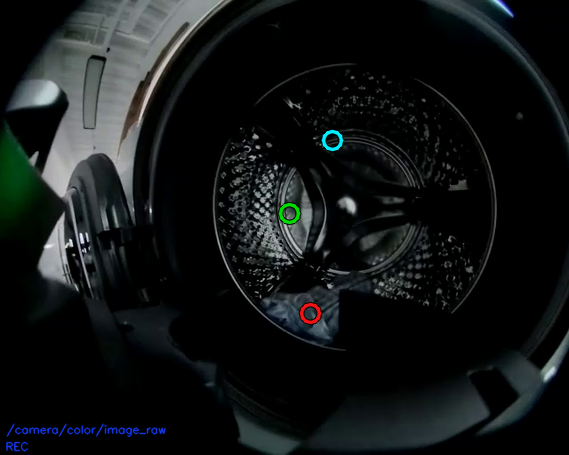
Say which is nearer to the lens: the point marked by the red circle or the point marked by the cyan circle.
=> point marked by the red circle
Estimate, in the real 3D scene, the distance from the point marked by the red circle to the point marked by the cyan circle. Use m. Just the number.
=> 0.523
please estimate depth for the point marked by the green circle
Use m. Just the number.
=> 0.533
